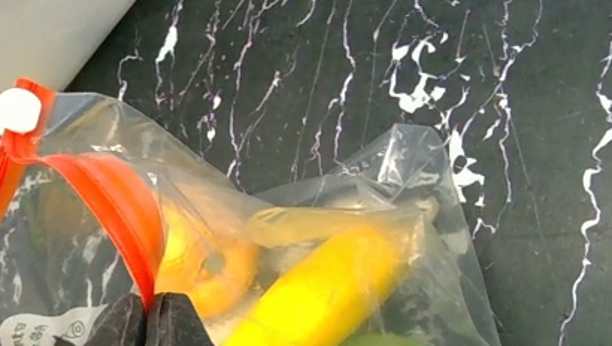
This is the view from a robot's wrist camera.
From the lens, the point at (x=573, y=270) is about 32.0 cm away.
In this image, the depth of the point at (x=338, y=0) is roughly 41.0 cm.
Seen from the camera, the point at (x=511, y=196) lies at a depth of 34.0 cm.
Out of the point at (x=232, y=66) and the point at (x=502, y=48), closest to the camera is the point at (x=502, y=48).
